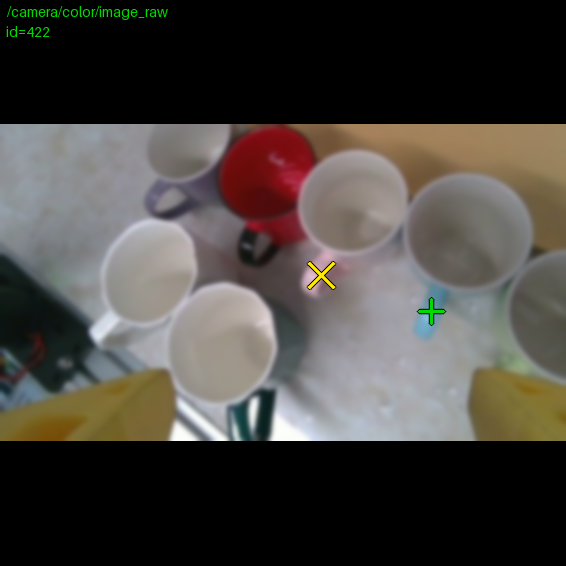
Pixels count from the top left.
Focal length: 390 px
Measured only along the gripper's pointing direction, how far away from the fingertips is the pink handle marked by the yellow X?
Estimated 18cm.
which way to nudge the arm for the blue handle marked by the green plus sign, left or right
Looks like right.
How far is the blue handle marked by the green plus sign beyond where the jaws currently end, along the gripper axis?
14cm ahead.
